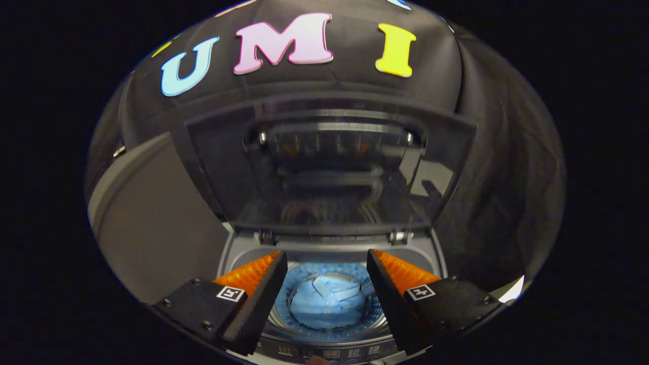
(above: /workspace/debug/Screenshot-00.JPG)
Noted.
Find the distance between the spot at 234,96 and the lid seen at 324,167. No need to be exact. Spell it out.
five hundred ninety-three millimetres
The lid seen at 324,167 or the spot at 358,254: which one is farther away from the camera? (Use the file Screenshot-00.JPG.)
the spot at 358,254
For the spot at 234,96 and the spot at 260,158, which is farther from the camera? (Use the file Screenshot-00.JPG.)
the spot at 234,96
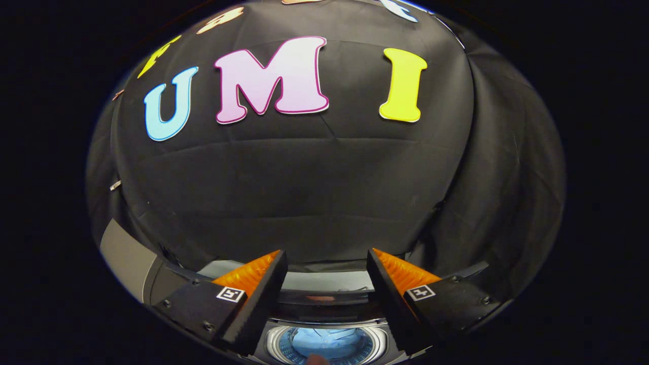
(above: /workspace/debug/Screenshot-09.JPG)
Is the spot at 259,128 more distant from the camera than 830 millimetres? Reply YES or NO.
NO
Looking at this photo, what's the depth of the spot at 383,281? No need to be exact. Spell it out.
ninety-six millimetres
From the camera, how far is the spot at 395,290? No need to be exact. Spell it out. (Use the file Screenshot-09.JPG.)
seventy-nine millimetres
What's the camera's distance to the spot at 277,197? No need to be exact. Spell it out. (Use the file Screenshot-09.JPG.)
five hundred ninety-nine millimetres
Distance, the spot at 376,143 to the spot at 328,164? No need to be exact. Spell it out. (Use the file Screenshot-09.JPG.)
one hundred seventy-eight millimetres
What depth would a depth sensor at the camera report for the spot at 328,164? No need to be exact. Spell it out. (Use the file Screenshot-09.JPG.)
five hundred thirty-eight millimetres
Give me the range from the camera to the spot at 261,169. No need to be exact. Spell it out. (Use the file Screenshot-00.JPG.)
one hundred ninety-six millimetres
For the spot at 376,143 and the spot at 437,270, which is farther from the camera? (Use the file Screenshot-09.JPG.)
the spot at 437,270
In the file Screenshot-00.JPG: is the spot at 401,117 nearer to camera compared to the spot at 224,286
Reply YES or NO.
NO
